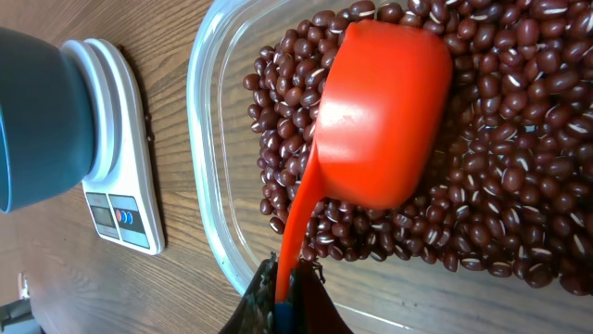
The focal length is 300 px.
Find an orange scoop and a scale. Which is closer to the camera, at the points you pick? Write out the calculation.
Orange scoop: at (384, 110), depth ≈ 8.4 cm
Scale: at (120, 186), depth ≈ 29.7 cm
Depths: 8.4 < 29.7
Answer: orange scoop
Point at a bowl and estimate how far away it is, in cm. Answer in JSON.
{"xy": [37, 121], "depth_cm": 22.8}
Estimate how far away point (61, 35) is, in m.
0.417
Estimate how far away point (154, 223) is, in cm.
28.7
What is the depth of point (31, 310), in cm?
86.0
